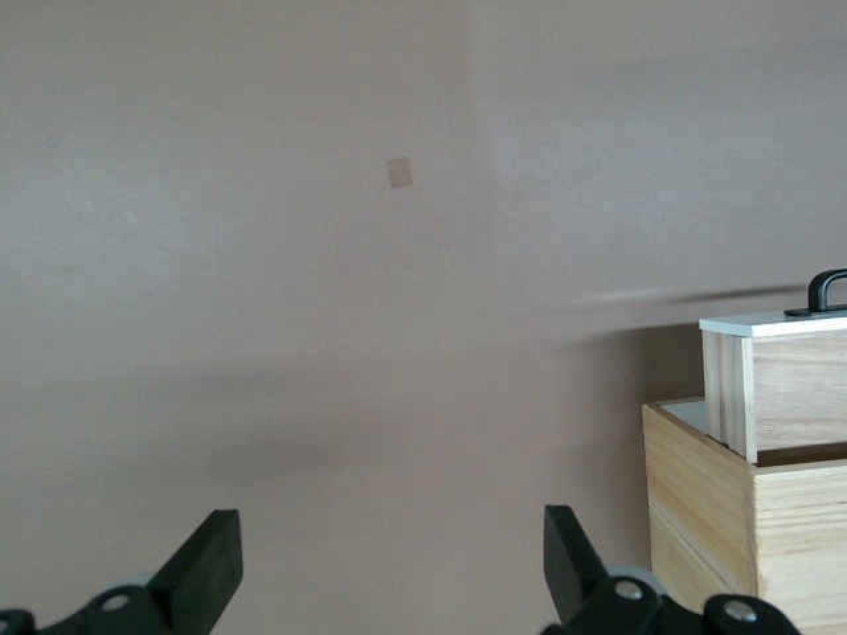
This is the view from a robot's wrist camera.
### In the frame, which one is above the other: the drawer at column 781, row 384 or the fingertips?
the drawer at column 781, row 384

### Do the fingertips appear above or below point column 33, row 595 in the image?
above

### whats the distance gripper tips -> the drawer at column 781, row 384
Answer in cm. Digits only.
42.3

